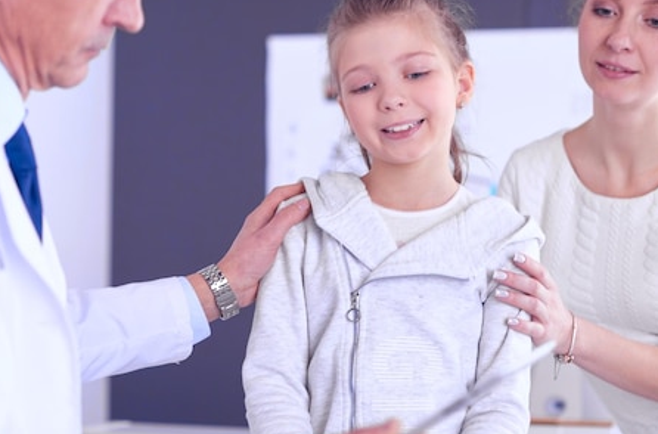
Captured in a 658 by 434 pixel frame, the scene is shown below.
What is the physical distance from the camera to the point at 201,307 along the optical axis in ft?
5.69

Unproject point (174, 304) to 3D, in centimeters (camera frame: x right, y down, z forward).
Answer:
(-22, 13, 170)

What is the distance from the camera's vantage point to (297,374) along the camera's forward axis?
1.62m

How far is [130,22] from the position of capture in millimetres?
1284

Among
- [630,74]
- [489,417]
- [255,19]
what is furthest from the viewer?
[255,19]

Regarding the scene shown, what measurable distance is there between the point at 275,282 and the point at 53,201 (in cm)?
300

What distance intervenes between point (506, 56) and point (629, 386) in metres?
2.88

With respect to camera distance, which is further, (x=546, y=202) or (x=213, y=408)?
(x=213, y=408)

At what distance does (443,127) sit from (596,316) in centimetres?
52

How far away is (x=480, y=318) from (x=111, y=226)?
3.66 meters

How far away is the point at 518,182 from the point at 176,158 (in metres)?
3.13

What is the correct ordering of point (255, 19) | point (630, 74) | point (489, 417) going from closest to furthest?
point (489, 417), point (630, 74), point (255, 19)

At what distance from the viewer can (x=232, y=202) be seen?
4899 millimetres

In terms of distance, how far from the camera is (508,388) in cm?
159

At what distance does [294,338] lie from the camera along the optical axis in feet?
5.39

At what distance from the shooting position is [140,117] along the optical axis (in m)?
5.05

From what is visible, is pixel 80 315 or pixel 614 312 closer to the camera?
pixel 80 315

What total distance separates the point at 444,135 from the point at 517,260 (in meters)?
0.21

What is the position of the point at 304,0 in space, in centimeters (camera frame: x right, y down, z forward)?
(-10, -88, 483)

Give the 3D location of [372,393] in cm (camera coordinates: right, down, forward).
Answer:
(6, 23, 157)

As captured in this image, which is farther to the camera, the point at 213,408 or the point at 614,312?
the point at 213,408

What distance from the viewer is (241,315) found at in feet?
15.6

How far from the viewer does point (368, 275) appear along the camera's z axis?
1.63 metres
